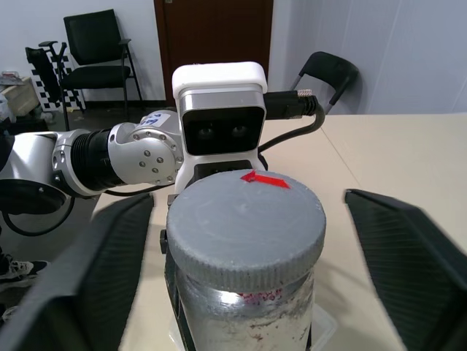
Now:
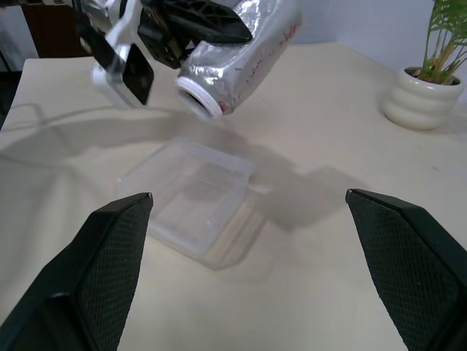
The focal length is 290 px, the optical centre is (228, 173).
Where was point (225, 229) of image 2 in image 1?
out of view
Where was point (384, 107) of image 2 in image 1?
out of view
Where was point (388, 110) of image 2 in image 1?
out of view
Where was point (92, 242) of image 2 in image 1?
on the gripper
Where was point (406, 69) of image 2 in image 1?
out of view
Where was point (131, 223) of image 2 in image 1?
on the gripper
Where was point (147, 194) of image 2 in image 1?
on the gripper
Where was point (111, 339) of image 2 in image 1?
on the gripper
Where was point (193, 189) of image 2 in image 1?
hidden
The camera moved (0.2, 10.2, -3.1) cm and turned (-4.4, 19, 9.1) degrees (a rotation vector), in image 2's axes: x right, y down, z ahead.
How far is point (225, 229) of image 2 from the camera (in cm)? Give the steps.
In image 1: out of view, so can't triangulate
Depth by eye ≈ 28.9 cm
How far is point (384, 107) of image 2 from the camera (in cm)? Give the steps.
In image 1: out of view, so can't triangulate
Depth by eye ≈ 53.1 cm
